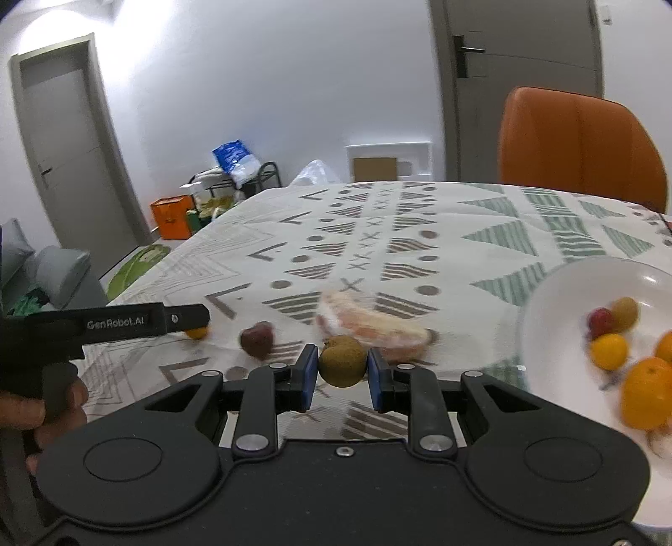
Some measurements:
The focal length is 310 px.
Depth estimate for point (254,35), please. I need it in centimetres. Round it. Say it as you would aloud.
One hundred thirty-five centimetres.

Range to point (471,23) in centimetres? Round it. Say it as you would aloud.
One hundred three centimetres.

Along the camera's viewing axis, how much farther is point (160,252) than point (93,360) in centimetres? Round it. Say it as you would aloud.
One hundred ninety-six centimetres.

